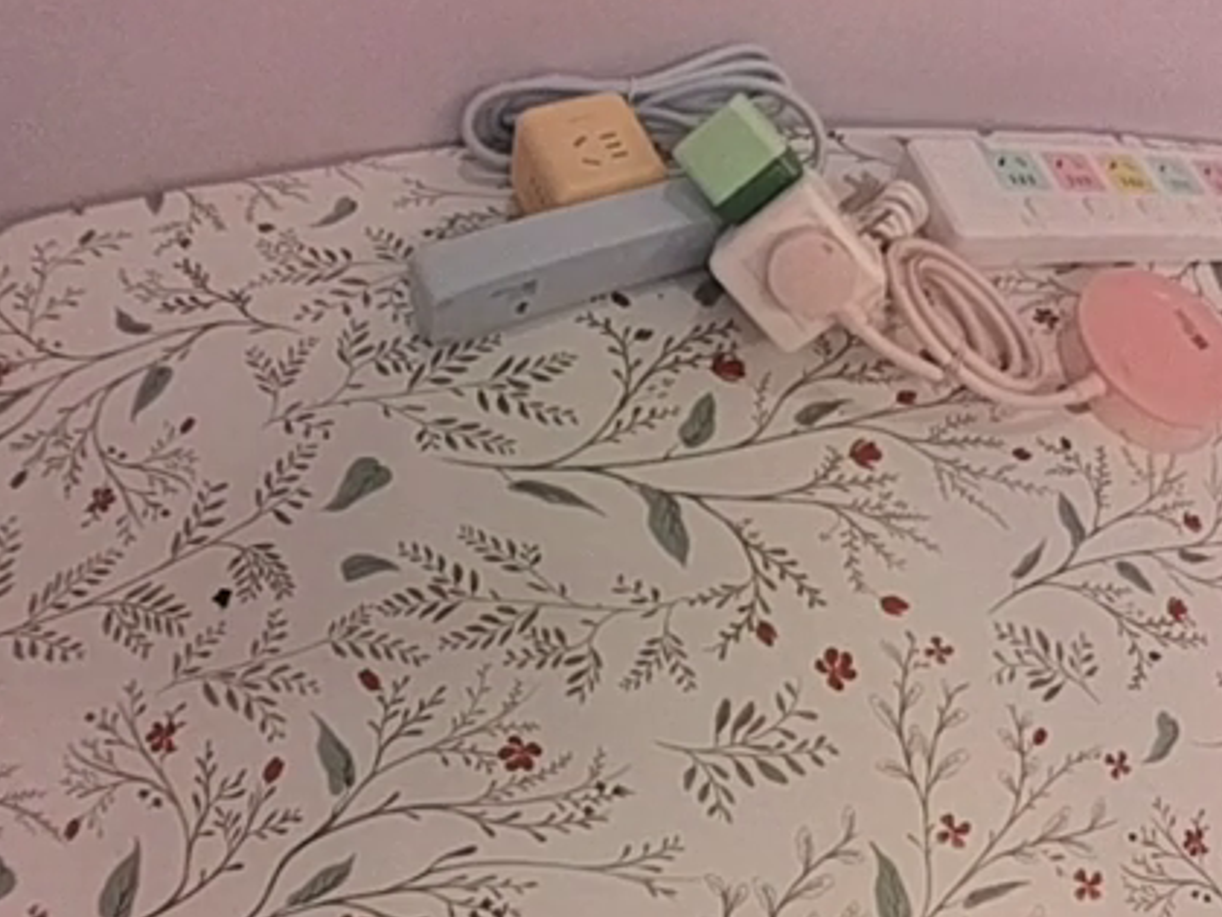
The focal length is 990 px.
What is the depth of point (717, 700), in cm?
37.6
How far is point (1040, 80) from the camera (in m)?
0.552
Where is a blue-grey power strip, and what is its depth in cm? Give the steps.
Location: (490, 280)
Opposite edges: (413, 302), (716, 217)
Span in the image = sqrt((716 - 413)^2 + (302 - 217)^2) = 315 px
Actual span: about 14.2 cm
Distance = focal length * actual span / span in the image = 990 * 14.2 / 315 = 44.6 cm
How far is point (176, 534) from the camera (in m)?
0.378
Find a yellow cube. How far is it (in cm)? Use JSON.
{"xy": [580, 149], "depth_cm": 43.0}
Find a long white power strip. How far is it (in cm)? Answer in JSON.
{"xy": [1013, 199], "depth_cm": 50.2}
